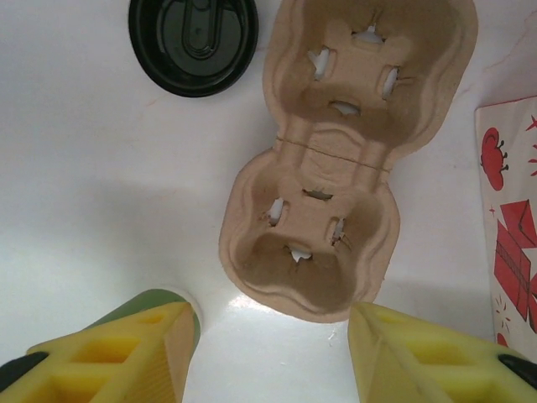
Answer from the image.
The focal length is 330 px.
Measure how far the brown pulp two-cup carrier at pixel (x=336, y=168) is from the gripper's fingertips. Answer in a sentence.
The straight-line distance between the gripper tips and the brown pulp two-cup carrier at pixel (x=336, y=168) is 12.2 centimeters.
